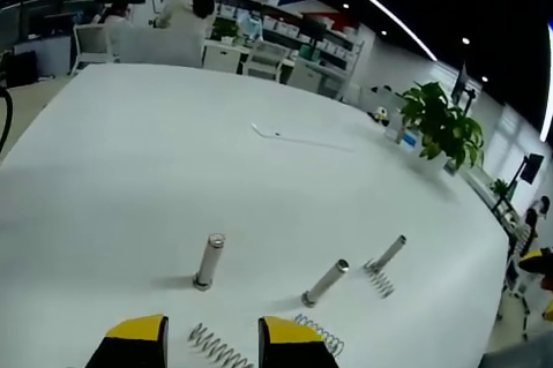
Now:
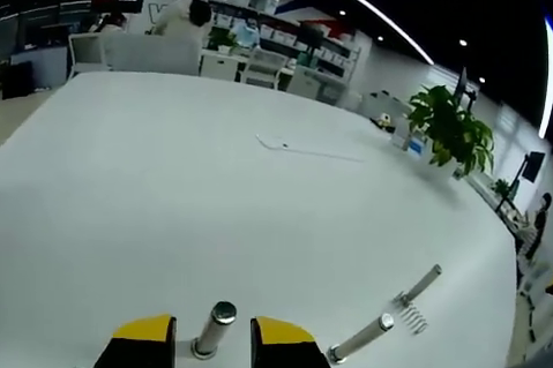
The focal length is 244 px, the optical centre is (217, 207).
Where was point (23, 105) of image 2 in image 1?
[30, 93]
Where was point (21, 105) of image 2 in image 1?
[27, 93]
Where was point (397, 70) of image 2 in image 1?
[400, 66]
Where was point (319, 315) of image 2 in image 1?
[296, 268]
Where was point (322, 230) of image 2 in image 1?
[304, 204]
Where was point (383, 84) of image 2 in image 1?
[386, 79]
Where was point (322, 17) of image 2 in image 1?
[325, 10]
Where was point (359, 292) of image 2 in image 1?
[333, 255]
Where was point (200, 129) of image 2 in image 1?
[202, 118]
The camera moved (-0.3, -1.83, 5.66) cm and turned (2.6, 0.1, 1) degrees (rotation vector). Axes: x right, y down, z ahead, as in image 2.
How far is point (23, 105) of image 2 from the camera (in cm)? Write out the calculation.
Same point in image 1: (30, 93)
Lens distortion: too large to triangulate
Depth by eye ≈ 248.8 cm
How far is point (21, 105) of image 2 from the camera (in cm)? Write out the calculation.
Same point in image 1: (27, 93)
Lens distortion: too large to triangulate
Depth by eye ≈ 247.3 cm
